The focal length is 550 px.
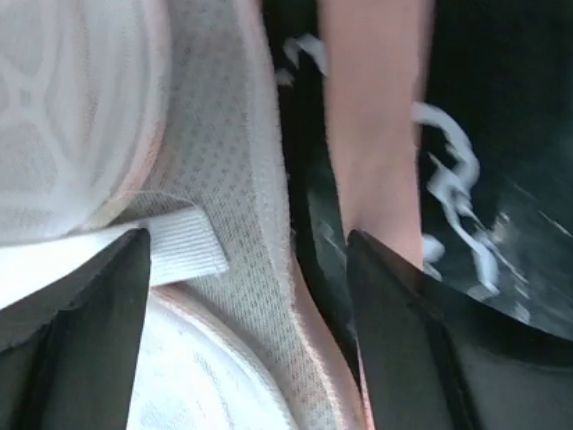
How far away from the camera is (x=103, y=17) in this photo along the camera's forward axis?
0.437 feet

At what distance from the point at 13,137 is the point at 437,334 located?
0.460 feet

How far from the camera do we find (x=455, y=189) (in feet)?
0.459

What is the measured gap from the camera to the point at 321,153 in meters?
0.144

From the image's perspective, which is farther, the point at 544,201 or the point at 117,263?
the point at 544,201

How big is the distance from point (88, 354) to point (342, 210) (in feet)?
0.251

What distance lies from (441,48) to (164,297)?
0.347 feet

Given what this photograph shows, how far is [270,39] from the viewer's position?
0.133 m

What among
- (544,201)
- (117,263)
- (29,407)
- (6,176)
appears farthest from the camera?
(6,176)

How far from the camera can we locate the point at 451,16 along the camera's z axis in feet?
0.399

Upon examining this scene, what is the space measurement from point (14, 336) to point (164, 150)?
0.074 meters

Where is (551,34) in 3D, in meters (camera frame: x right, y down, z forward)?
(0.058, -0.039, 0.119)

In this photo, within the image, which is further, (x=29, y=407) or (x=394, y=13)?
(x=394, y=13)

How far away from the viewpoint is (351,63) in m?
0.128

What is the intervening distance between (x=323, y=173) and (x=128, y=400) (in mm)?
73

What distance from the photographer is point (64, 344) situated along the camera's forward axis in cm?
8.2

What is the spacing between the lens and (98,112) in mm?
145

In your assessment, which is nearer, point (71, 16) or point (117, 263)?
point (117, 263)

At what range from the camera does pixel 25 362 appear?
6.8 cm

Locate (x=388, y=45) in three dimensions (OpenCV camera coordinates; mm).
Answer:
(24, -39, 125)

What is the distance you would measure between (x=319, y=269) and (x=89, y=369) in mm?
80

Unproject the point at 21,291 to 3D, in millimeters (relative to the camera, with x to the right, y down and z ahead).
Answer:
(-88, 25, 176)

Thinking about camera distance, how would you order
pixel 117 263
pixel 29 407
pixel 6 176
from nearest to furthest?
pixel 29 407 < pixel 117 263 < pixel 6 176
